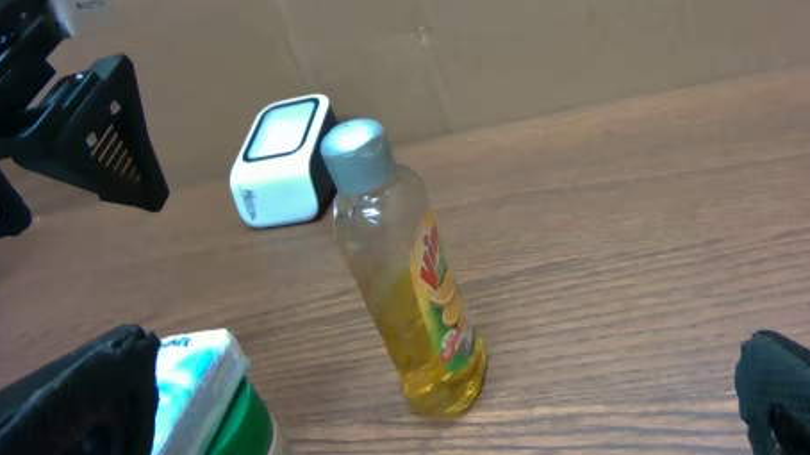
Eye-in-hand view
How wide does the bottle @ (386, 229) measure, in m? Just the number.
0.046
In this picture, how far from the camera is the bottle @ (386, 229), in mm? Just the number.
273
